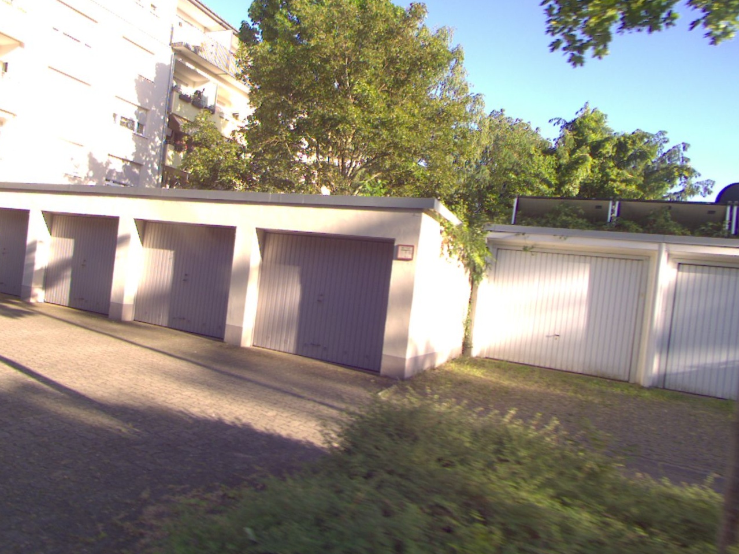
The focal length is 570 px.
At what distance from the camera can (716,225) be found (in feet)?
35.0

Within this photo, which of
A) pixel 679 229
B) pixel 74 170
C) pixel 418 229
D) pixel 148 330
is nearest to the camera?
pixel 418 229

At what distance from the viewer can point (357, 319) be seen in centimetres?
873

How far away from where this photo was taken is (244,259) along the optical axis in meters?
9.31

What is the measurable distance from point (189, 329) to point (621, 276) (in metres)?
7.78

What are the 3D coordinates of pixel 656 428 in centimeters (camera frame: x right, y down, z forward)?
(341, 177, 728)

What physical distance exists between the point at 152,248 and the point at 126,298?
3.43ft

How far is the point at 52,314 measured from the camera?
33.6 ft

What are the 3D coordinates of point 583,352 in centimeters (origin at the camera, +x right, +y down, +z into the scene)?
(385, 133, 1087)

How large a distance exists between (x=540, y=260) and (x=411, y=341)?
13.8ft

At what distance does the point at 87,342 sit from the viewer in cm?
794

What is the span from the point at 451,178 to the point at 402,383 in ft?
34.1

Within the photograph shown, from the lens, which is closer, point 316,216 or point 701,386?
point 316,216

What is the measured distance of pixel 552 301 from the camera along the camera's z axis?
11106mm

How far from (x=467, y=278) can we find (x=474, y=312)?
0.83m

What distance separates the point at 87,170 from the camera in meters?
25.1

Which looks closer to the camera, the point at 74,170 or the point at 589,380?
the point at 589,380

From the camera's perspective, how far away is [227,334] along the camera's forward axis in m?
9.30

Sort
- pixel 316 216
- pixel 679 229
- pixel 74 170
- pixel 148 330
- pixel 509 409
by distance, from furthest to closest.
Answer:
pixel 74 170 → pixel 679 229 → pixel 148 330 → pixel 316 216 → pixel 509 409

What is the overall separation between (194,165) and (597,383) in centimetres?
1254

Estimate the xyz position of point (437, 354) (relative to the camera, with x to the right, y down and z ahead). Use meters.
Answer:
(1.09, 1.23, 9.55)

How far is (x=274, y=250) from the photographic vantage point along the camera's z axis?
9442 millimetres
